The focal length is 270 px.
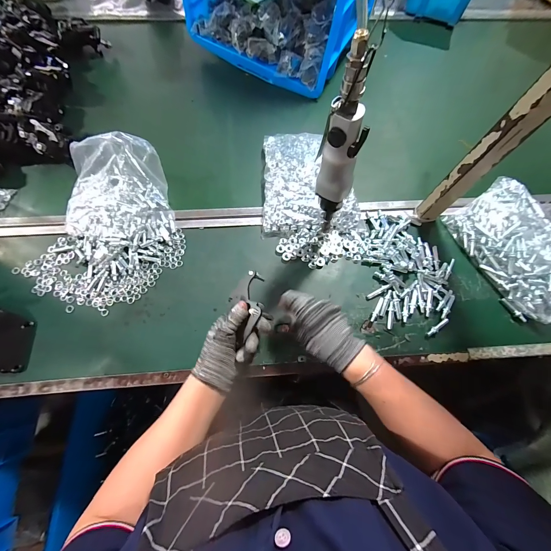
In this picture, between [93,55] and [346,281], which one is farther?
[93,55]

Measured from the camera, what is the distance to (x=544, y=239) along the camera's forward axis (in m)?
0.51

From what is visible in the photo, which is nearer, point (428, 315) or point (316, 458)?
point (316, 458)

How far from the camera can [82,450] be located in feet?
2.65

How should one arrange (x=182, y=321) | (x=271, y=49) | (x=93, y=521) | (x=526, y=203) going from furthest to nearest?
(x=271, y=49), (x=526, y=203), (x=182, y=321), (x=93, y=521)

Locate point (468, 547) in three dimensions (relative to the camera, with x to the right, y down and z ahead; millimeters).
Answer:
(132, 186, 182)

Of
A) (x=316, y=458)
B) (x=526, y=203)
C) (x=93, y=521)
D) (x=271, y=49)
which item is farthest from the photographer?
(x=271, y=49)

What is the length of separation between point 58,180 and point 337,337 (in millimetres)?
641

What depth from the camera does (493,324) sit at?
0.51 m

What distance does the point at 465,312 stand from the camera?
0.49 m

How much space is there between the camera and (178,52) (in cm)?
71.5

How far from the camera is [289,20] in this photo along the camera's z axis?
0.62 metres

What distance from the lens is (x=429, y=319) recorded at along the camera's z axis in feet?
1.59

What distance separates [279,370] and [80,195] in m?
0.49

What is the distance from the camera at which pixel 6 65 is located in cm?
61.1

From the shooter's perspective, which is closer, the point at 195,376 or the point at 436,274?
the point at 195,376

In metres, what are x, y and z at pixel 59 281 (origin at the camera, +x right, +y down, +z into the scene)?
(-0.392, 0.011, 0.485)

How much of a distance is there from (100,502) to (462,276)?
65.8 centimetres

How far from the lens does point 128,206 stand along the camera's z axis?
50.8 cm

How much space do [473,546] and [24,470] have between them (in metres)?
1.09

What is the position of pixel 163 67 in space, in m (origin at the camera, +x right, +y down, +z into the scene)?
(-0.291, -0.540, 0.693)

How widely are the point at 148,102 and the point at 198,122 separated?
0.14 m

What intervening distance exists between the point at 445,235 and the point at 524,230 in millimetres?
133
